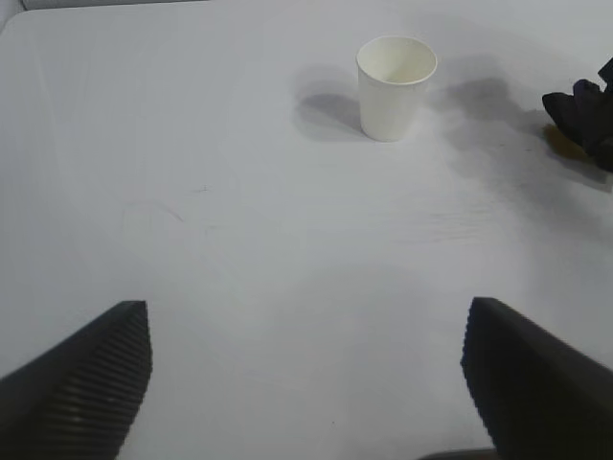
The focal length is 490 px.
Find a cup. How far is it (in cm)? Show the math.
Pixel: (397, 66)
Opposite edges: (396, 36), (396, 140)
Size in pixels = 140 - 36 = 104 px
Physical size ≈ 9.8 cm
Distance from the camera = focal length * physical size / size in pixels = 490 * 9.8 / 104 = 46.2 cm
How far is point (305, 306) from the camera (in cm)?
40.1
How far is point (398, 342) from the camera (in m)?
0.38
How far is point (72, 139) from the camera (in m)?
0.51
